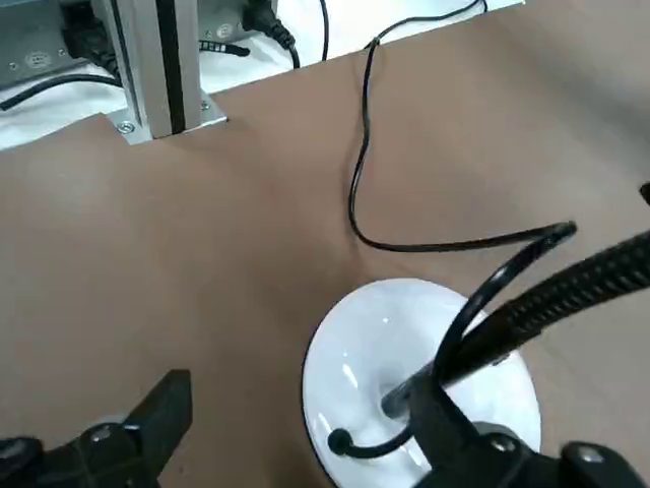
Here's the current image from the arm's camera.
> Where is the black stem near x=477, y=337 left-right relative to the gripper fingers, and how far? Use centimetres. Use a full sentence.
The sideways correction needed to align the end effector with the black stem near x=477, y=337 is 5.5 cm to the right.
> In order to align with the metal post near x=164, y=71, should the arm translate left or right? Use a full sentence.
With respect to the fingers, the metal post near x=164, y=71 is located on the left.
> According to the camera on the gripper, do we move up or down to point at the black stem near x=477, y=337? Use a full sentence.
To line up on the black stem near x=477, y=337, the camera view shows the gripper should go up.
